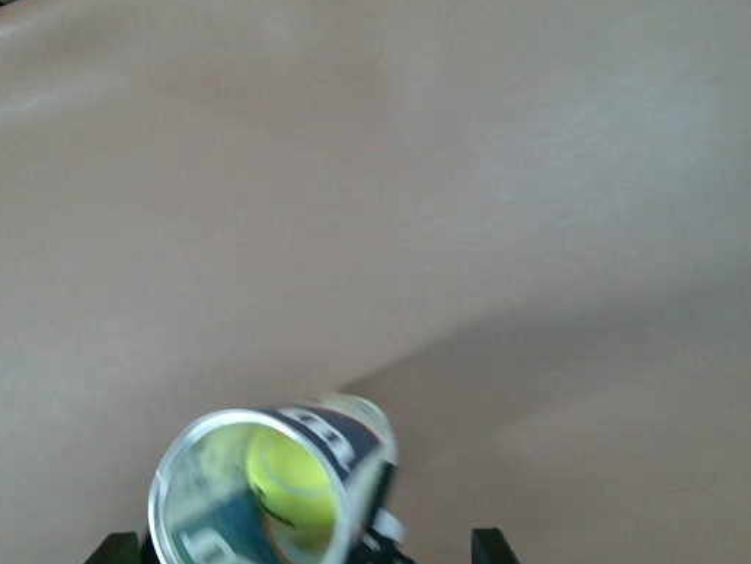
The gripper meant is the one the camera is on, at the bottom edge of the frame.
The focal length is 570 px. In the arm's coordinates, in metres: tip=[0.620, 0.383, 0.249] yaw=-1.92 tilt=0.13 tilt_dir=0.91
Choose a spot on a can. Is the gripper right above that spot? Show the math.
Can: at (336, 433)
Spot straight below the gripper: (325, 494)
Gap right in the image ≈ 0.000 m
Gap up in the image ≈ 0.013 m
Image right, in the arm's axes = (cos(yaw), sin(yaw)) = (cos(-1.92), sin(-1.92)) = (-0.342, -0.940)
Image up, in the arm's axes = (-sin(yaw), cos(yaw)) = (0.940, -0.342)
Move = gap right × image right + gap up × image up = 0.000 × (-0.342, -0.940) + 0.013 × (0.940, -0.342) = (0.012, -0.004) m
New position = tip + move = (0.620, 0.383) + (0.012, -0.004) = (0.632, 0.379) m
Length of the move = √(0.012² + (-0.004)²) = 0.013 m
Lined up (within 0.02 m)? 0.013 < 0.02, so yes
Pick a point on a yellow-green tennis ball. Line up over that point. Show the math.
Yellow-green tennis ball: at (290, 486)
Spot straight below the gripper: (325, 494)
Gap right in the image ≈ -0.023 m
Gap up in the image ≈ -0.015 m
Image right, in the arm's axes = (cos(yaw), sin(yaw)) = (cos(-1.92), sin(-1.92)) = (-0.342, -0.940)
Image up, in the arm's axes = (-sin(yaw), cos(yaw)) = (0.940, -0.342)
Move = gap right × image right + gap up × image up = -0.023 × (-0.342, -0.940) + (-0.015) × (0.940, -0.342) = (-0.006, 0.027) m
New position = tip + move = (0.620, 0.383) + (-0.006, 0.027) = (0.614, 0.410) m
Length of the move = √((-0.006)² + 0.027²) = 0.028 m
Lined up before moving (within 0.02 m)? 0.028 ≥ 0.02, so no
